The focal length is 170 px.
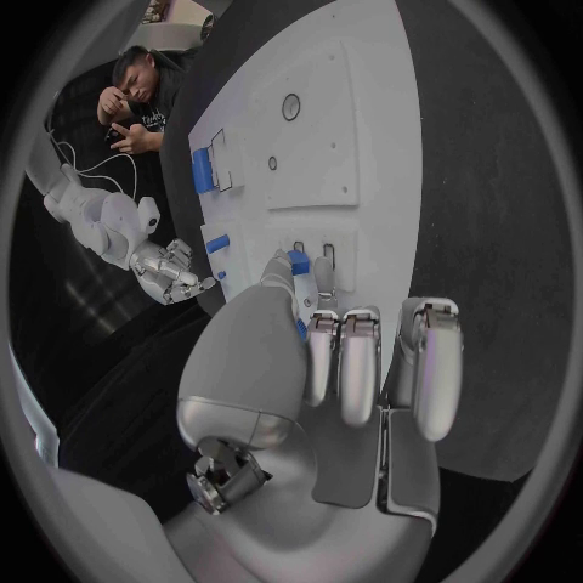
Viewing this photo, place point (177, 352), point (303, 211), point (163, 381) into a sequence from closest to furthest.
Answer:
point (303, 211) < point (163, 381) < point (177, 352)

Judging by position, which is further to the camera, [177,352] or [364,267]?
[177,352]

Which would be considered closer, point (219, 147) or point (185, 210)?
point (219, 147)

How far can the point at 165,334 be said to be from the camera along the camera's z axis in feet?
2.97

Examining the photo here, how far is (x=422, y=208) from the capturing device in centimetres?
9.6

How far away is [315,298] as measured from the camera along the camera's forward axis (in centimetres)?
19.1

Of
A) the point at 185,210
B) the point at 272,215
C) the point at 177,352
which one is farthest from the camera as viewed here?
the point at 177,352

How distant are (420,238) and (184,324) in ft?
4.06

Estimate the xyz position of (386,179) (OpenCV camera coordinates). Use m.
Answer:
(0.073, -0.069, 0.102)

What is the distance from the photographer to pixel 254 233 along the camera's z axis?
0.23 m

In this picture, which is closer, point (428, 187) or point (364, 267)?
point (428, 187)

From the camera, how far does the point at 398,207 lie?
105 millimetres

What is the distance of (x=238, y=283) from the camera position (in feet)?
0.96

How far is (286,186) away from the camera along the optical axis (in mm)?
154

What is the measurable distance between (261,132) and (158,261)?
9.45 inches

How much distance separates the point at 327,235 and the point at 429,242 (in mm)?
91

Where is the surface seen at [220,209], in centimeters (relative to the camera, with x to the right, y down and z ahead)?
(-13.1, -11.8, 26.2)

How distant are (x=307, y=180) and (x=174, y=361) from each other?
3.284 feet

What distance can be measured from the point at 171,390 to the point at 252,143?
894 mm

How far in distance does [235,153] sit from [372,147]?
0.17 metres

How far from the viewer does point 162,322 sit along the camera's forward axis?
0.99m

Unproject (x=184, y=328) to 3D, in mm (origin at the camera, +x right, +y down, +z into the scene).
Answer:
(-734, 204, 942)

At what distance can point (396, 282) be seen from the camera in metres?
0.13
